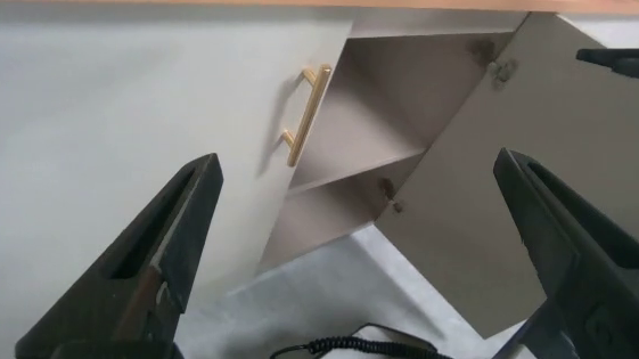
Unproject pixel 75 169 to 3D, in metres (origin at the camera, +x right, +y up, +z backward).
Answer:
(-0.199, 0.008, -0.307)

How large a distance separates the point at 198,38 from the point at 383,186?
2.364ft

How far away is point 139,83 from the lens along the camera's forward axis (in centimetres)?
27.1

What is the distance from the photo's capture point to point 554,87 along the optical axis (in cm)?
56.8

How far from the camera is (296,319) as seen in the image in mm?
902

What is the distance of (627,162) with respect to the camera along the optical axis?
533 millimetres

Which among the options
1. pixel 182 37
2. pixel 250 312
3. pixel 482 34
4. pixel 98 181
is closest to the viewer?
pixel 182 37

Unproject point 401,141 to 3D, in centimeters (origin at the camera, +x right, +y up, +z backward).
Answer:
(17.7, 8.1, -79.0)

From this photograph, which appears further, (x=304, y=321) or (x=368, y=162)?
(x=304, y=321)

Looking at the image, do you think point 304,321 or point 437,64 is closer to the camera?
point 437,64

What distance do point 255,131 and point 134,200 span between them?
0.142 meters

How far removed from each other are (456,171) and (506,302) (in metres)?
0.305

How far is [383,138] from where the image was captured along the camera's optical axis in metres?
0.777

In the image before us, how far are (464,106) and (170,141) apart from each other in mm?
554

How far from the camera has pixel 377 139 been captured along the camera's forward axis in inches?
30.30

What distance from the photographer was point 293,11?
0.982 feet

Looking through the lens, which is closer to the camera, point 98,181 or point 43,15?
point 43,15

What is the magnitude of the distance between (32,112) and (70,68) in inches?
1.60

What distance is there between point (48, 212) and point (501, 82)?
65.9 centimetres

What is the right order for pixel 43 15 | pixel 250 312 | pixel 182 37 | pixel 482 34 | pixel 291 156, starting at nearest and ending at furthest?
pixel 43 15
pixel 182 37
pixel 291 156
pixel 482 34
pixel 250 312

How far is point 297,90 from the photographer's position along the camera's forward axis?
39.1 centimetres

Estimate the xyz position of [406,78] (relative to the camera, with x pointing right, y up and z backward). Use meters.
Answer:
(0.188, 0.220, -0.794)

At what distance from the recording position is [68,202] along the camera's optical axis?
33.6cm
